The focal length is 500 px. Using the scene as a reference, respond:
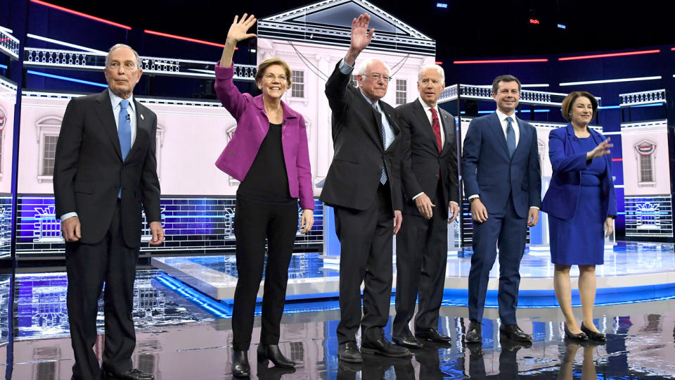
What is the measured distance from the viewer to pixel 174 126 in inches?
403

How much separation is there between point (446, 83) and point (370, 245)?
1394 cm

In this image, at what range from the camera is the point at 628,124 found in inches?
512

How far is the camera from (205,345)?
2896mm

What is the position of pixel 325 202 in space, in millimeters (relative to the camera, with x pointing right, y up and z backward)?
(-59, -62, -2555)

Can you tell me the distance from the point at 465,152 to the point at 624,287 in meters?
3.02

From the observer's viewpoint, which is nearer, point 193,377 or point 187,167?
point 193,377

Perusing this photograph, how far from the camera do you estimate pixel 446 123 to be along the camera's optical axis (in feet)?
10.1

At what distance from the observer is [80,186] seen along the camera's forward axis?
2.11 metres

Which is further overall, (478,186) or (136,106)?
(478,186)

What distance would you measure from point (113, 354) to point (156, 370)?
25cm

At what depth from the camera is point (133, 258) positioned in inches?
88.4

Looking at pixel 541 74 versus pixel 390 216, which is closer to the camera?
pixel 390 216

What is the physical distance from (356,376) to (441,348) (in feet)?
2.41

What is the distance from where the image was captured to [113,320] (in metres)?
2.20

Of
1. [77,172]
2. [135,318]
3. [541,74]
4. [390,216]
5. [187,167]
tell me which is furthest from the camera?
[541,74]

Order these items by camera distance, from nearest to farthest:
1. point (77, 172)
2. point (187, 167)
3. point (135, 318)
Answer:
point (77, 172) → point (135, 318) → point (187, 167)

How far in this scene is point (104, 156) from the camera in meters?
2.15

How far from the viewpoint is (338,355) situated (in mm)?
2520

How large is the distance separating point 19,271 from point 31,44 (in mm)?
6357

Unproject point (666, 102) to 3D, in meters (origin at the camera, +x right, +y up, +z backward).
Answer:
(7.72, 2.05, -11.82)

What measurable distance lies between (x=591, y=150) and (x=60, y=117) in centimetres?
933

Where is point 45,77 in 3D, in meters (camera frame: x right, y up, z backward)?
(-6.90, 2.65, -11.90)
